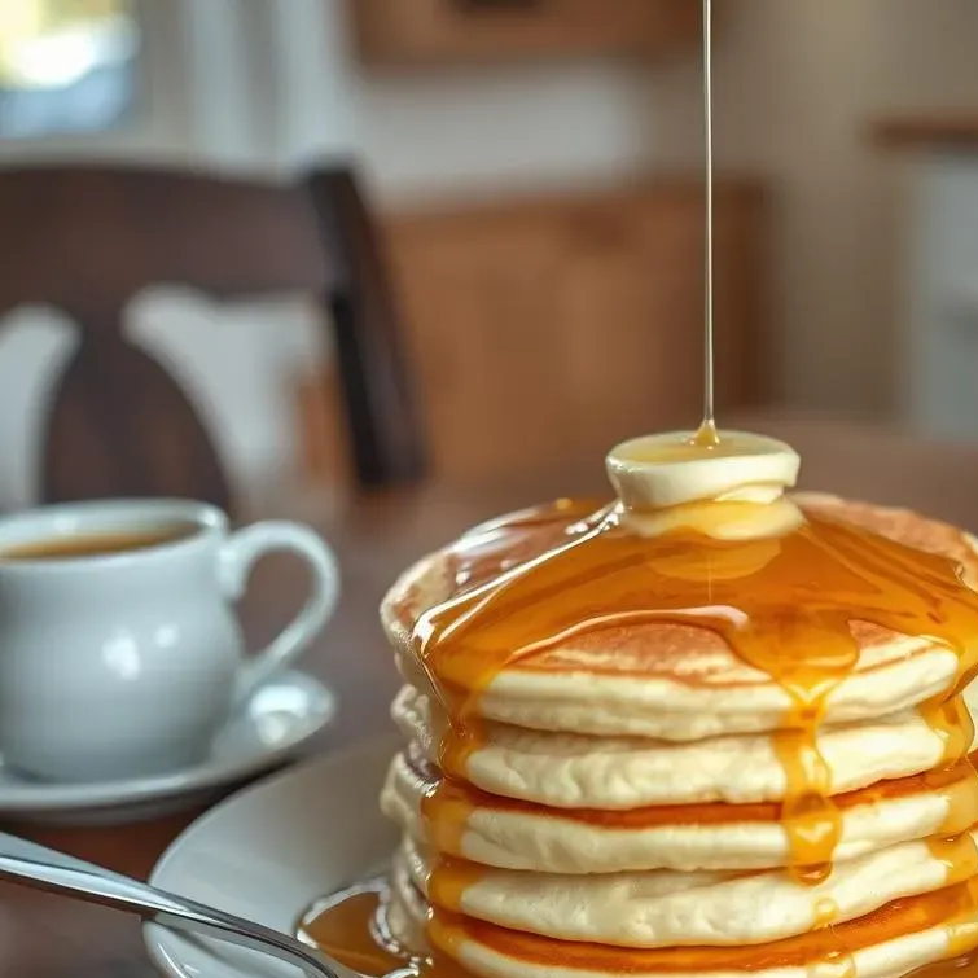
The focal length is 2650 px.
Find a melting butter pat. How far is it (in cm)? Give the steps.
Location: (707, 483)
Edges: (608, 476), (792, 486)
Span in pixels = sqrt((792 - 608)^2 + (486 - 476)^2) = 184 px
Physical span ≈ 3.8 cm
Depth = focal length * physical span / span in pixels = 2650 * 3.8 / 184 = 54.7 cm
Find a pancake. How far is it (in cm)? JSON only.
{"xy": [701, 893], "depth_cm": 51.2}
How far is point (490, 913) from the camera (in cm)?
52.2
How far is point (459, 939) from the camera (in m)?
0.527
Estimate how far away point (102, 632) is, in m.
0.663
